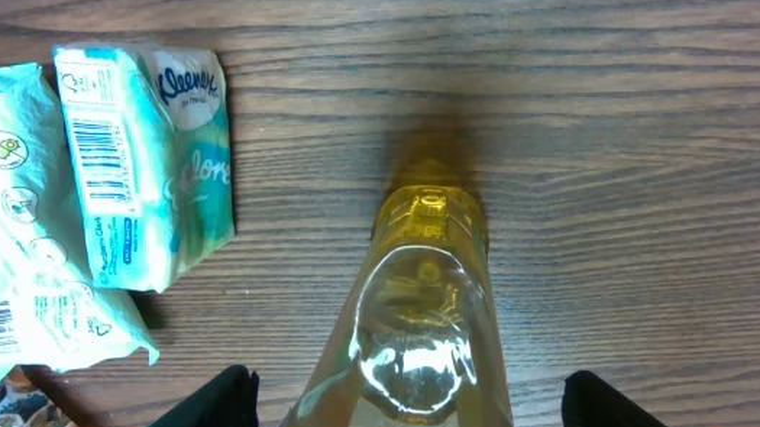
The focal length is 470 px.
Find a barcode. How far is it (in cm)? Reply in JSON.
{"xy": [100, 144], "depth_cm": 13.2}
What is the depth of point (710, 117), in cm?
16.8
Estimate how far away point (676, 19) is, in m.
0.158
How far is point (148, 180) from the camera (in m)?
0.138
